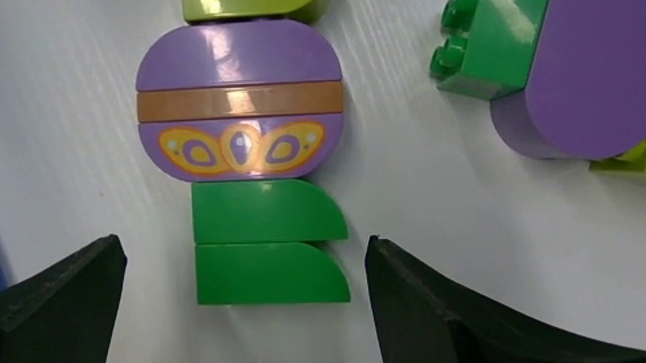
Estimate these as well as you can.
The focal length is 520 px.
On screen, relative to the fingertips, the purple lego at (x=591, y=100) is higher.
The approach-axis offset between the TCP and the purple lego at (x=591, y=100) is 32 mm.
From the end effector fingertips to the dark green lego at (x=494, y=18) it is 99 mm.
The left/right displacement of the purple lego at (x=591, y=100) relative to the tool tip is 100 mm right.
